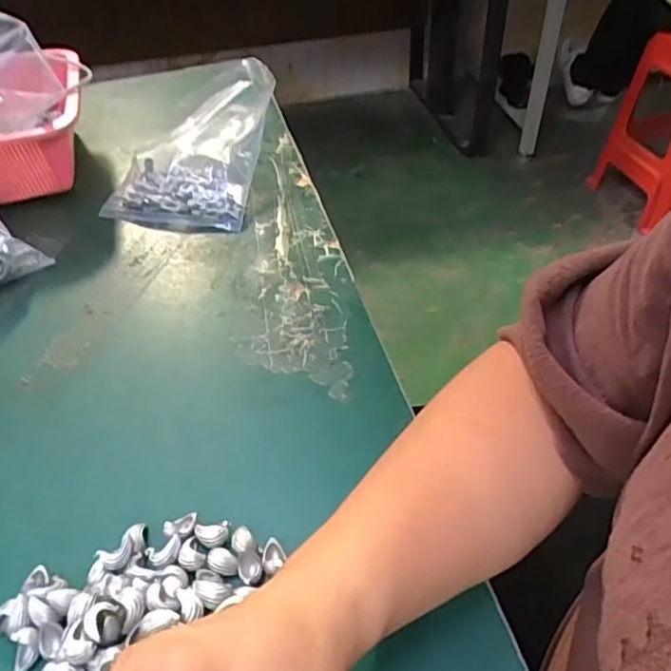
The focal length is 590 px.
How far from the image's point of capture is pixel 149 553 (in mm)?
319

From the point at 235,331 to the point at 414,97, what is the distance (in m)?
2.146

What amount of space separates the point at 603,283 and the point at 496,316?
4.099 ft

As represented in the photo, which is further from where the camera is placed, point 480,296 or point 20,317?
point 480,296

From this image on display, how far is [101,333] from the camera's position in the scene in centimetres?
45.4

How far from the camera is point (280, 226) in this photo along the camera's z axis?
534 mm

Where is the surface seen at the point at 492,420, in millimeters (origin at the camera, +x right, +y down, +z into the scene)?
(80, 43, 301)

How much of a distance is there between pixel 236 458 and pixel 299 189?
0.990 feet

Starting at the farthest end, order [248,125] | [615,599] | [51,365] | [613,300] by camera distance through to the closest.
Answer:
[248,125] > [51,365] > [613,300] > [615,599]

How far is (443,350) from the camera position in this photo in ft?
4.722

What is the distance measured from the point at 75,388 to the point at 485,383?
280mm

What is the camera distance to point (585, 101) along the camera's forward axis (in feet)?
7.663

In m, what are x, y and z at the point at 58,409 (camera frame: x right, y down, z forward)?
(-0.189, 0.050, 0.405)

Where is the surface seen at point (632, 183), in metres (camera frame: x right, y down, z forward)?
(0.952, -0.486, 1.904)

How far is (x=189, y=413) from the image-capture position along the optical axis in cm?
39.7

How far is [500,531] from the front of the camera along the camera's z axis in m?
0.281

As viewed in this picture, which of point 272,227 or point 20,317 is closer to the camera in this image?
point 20,317

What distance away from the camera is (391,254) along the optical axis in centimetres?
162.6

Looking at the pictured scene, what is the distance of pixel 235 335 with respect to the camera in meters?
0.444

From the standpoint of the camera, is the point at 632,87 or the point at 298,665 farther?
the point at 632,87

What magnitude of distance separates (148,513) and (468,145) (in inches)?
75.55

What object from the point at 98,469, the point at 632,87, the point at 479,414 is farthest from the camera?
the point at 632,87

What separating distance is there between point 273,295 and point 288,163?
0.197 metres
